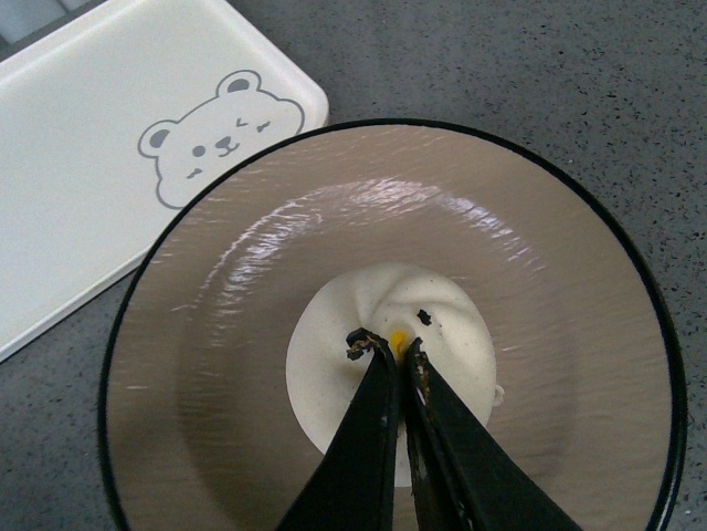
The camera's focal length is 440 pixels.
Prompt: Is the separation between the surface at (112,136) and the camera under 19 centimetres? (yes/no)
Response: no

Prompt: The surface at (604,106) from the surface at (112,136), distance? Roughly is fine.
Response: approx. 33 centimetres

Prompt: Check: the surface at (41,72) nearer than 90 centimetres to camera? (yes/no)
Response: yes

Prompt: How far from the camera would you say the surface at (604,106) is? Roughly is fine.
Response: approx. 25 centimetres

